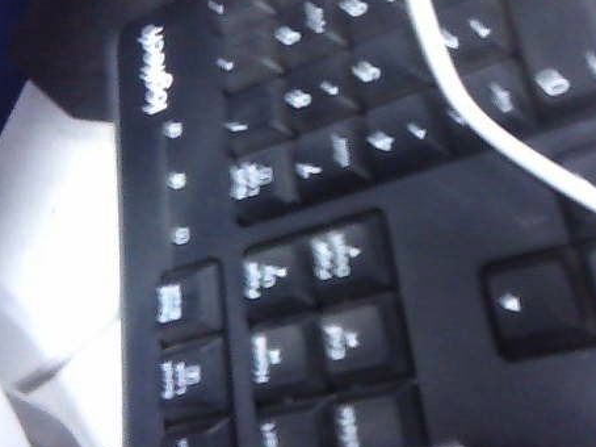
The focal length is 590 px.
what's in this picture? a blurry close-up of part of a black logitech keyboard turned on its side, with a white cable running over it and some white stuff at the left edge.
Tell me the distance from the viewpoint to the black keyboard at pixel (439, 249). 12.7 centimetres
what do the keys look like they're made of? they look like they're made of plastic.
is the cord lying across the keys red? no, it's white
